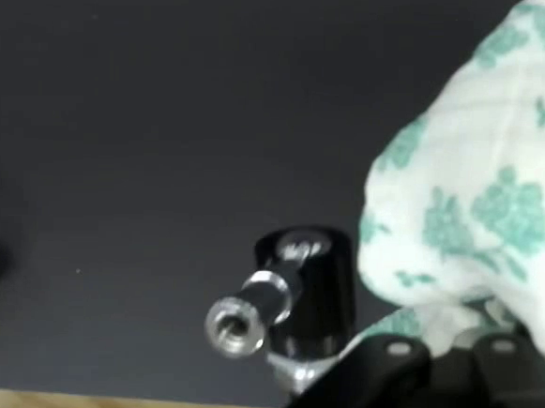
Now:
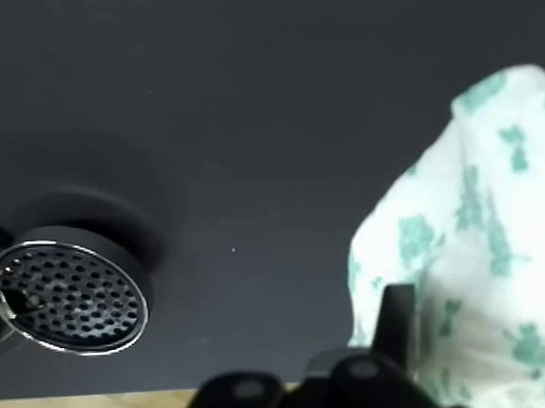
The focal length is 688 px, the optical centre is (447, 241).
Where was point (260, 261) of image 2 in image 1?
[102, 284]
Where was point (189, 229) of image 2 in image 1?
[34, 246]
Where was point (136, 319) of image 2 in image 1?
out of view
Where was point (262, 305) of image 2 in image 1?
[101, 324]
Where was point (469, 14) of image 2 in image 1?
[309, 101]
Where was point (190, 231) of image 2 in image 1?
[36, 248]
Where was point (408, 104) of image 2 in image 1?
[250, 168]
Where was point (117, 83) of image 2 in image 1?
out of view
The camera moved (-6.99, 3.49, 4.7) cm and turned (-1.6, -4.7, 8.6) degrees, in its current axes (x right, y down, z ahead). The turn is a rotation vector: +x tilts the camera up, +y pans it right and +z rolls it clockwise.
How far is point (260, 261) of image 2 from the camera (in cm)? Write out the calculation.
In image 1: (102, 284)
Lens distortion: small
With the camera's turn undone = (102, 284) rotated by (1.6, 4.7, -8.6) degrees = (179, 309)
Shift in x = 179 - 260 = -81 px
Pixels from centre = 179 - 447 = -268 px
Depth = (focal length * move right - pixels from centre * move ahead) / shift = (688 * (-6.99) - (-268) * 4.7) / (-81) = (-4809.12 - (-1259.6)) / (-81) = -3549.52 / (-81) = 43.8 cm
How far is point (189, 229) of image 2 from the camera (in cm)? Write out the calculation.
In image 1: (34, 246)
Lens distortion: small
With the camera's turn undone = (34, 246) rotated by (1.6, 4.7, -8.6) degrees = (111, 282)
Shift in x = 111 - 189 = -78 px
Pixels from centre = 111 - 447 = -336 px
Depth = (focal length * move right - pixels from centre * move ahead) / shift = (688 * (-6.99) - (-336) * 4.7) / (-78) = (-4809.12 - (-1579.2)) / (-78) = -3229.92 / (-78) = 41.4 cm
